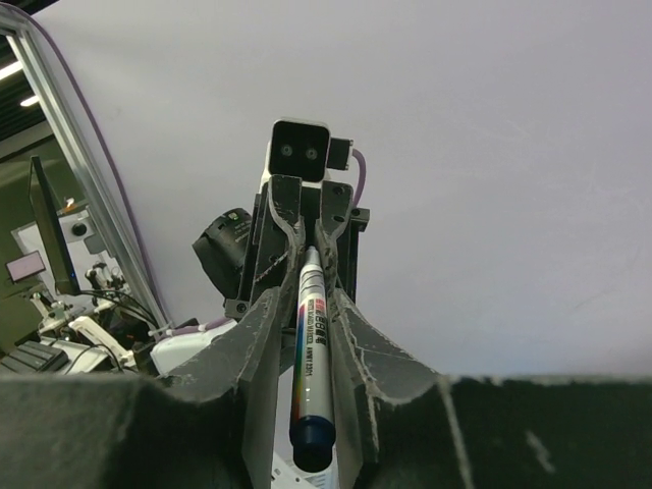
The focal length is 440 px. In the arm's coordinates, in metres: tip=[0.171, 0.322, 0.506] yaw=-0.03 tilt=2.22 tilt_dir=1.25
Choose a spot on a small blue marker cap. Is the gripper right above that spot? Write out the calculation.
Small blue marker cap: pixel (312, 430)
Going straight down, the gripper lands at: (304, 297)
Gap right in the image: about -0.001 m
Gap up in the image: about -0.062 m
Image right, in the arm's axes = (cos(yaw), sin(yaw)) = (cos(-0.03), sin(-0.03)) = (1.000, -0.030)
Image up, in the arm's axes = (-sin(yaw), cos(yaw)) = (0.030, 1.000)
Move = gap right * image right + gap up * image up = -0.001 * (1.000, -0.030) + (-0.062) * (0.030, 1.000) = (-0.003, -0.062) m
Goal = tip + move = (0.171, 0.322) + (-0.003, -0.062) = (0.168, 0.260) m
Distance to move = sqrt((-0.003)^2 + (-0.062)^2) = 0.062 m
Lined up (within 0.02 m)? 0.062 >= 0.02, so no
